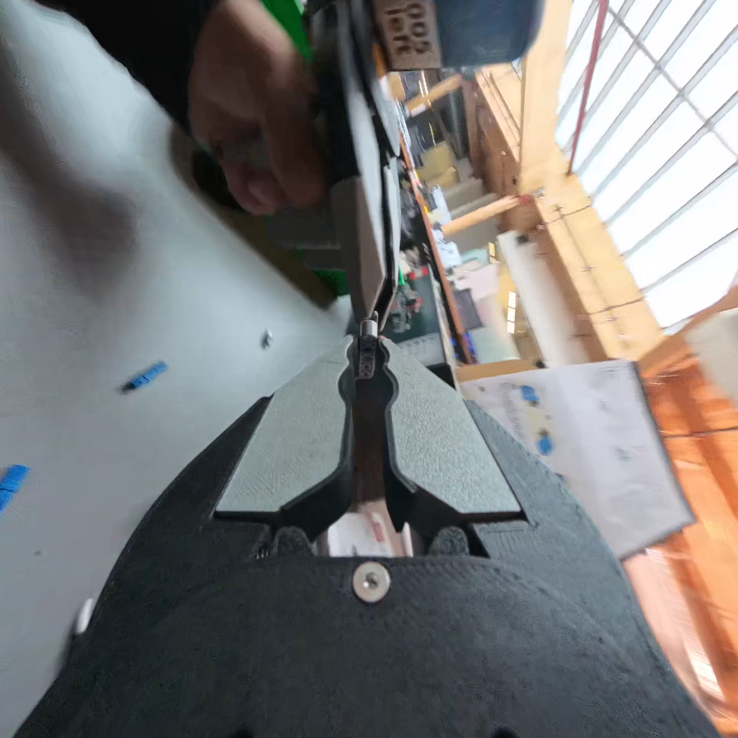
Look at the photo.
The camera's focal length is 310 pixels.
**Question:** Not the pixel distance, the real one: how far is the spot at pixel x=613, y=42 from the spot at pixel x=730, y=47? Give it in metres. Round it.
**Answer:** Approximately 1.84m.

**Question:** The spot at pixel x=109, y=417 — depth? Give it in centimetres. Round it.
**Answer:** Around 15cm.

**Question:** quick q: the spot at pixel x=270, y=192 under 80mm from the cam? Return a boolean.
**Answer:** false

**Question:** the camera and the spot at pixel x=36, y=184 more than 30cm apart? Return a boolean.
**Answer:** false

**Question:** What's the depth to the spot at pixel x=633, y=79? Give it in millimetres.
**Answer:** Somewhere near 4633mm.

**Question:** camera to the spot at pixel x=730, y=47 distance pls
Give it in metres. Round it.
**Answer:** Roughly 3.49m.

